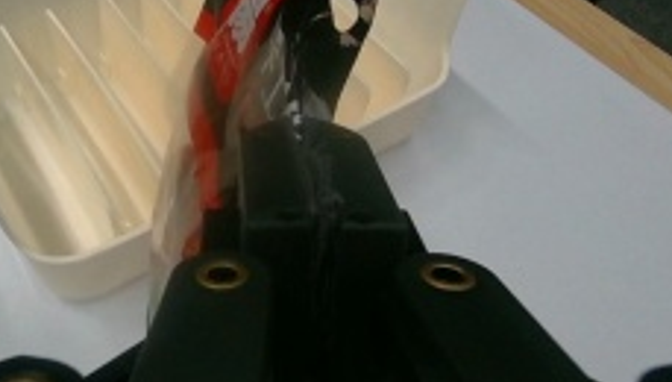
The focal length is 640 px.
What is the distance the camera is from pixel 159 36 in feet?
1.056

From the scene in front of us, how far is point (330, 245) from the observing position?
0.263ft

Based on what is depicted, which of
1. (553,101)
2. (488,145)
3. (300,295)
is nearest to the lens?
(300,295)

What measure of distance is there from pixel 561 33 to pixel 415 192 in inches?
8.09

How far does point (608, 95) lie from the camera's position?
416 mm

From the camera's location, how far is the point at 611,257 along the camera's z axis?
0.344 meters

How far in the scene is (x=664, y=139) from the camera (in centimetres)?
40.0

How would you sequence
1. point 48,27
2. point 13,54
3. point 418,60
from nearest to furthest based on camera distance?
point 13,54
point 48,27
point 418,60

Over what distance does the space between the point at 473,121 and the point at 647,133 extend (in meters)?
0.102

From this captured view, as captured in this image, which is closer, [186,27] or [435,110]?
[186,27]

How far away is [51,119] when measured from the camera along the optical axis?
11.36 inches

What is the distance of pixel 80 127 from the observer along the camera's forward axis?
31.4 centimetres

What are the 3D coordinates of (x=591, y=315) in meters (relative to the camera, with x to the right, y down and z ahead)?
(0.115, 0.057, 0.321)

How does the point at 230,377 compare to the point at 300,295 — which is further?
the point at 300,295

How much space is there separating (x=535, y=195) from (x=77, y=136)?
23.9 cm

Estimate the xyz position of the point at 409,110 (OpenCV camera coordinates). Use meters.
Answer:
(0.034, -0.039, 0.316)

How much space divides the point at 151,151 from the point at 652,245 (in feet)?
0.838

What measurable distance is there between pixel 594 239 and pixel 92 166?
255 millimetres

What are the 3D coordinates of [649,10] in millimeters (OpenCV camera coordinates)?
(730, -431, 1611)

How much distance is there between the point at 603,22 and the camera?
0.494m

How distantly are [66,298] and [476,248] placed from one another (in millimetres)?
198

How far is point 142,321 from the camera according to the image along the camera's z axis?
276 millimetres

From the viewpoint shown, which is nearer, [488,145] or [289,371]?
[289,371]
